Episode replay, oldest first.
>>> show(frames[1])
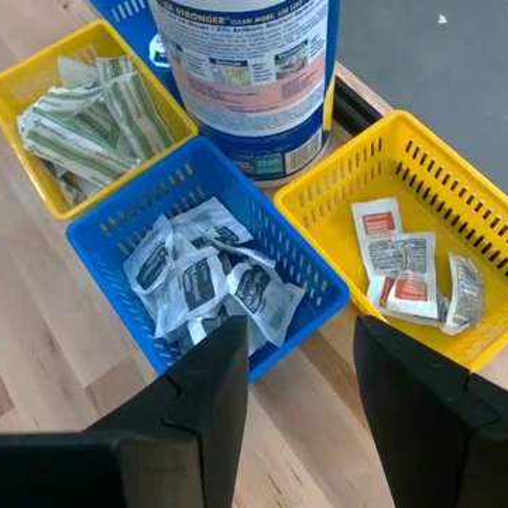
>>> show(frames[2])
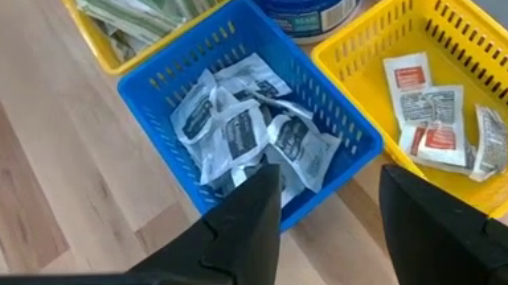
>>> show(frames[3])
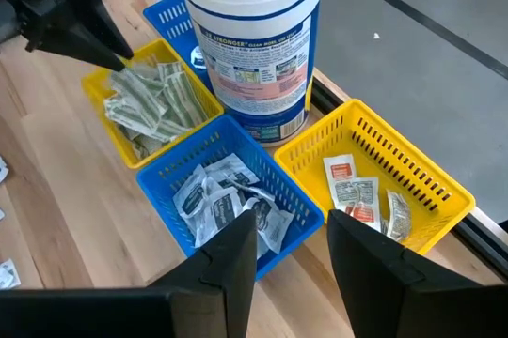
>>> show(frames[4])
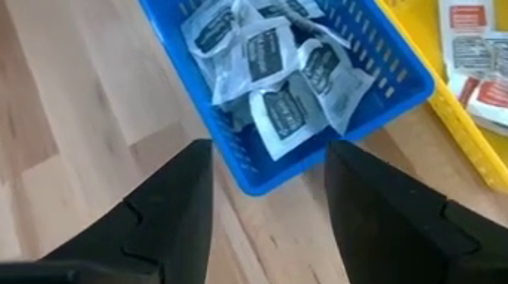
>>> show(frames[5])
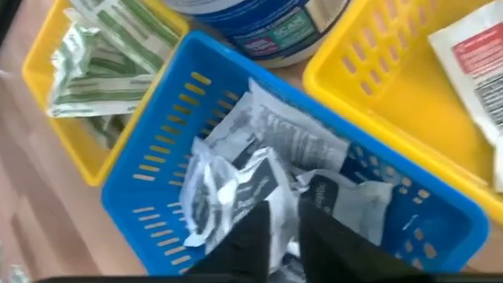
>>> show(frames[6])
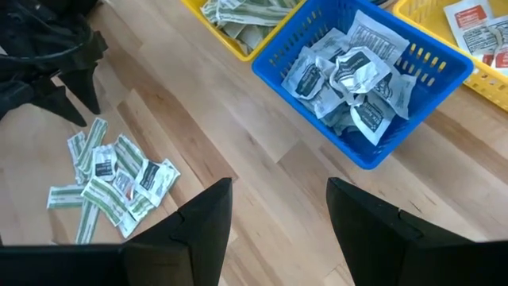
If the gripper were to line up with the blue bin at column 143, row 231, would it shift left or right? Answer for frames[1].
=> Relative to the end effector, the blue bin at column 143, row 231 falls on the left.
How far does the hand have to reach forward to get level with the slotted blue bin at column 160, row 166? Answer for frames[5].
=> Depth-wise, along the approach, the slotted blue bin at column 160, row 166 lies in front of the fingers by 7.5 centimetres.
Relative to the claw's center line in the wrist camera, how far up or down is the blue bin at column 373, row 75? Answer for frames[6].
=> Relative to where the jaws point in the wrist view, the blue bin at column 373, row 75 is 3.3 centimetres up.
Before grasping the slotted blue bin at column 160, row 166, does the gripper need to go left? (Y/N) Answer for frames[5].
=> Y
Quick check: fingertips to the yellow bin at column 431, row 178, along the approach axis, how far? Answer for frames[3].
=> The remaining forward travel before the fingers are even with the yellow bin at column 431, row 178 is 17.0 centimetres.
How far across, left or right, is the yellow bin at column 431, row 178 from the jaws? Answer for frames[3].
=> The lateral move that lines the hand up with the yellow bin at column 431, row 178 is 14.5 centimetres to the right.
